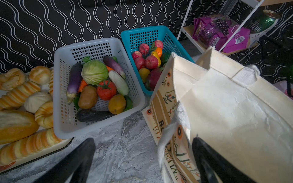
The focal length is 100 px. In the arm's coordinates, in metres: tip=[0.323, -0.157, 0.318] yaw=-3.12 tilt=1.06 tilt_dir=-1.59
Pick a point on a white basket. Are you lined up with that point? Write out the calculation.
White basket: pixel (63, 98)
Where the gripper would land, going straight down: (135, 155)
Gap right in the image ≈ -0.246 m
Gap up in the image ≈ 0.147 m
Image right, in the arm's axes = (cos(yaw), sin(yaw)) = (cos(-3.12), sin(-3.12)) = (-1.000, -0.022)
Image up, in the arm's axes = (-sin(yaw), cos(yaw)) = (0.022, -1.000)
Move = gap right * image right + gap up * image up = -0.246 * (-1.000, -0.022) + 0.147 * (0.022, -1.000) = (0.249, -0.142) m
Target = tip + move = (0.323, -0.157) + (0.249, -0.142) = (0.572, -0.299) m
Distance to move = sqrt(0.249^2 + (-0.142)^2) = 0.287 m
Lined up (within 0.02 m)? 0.287 >= 0.02, so no
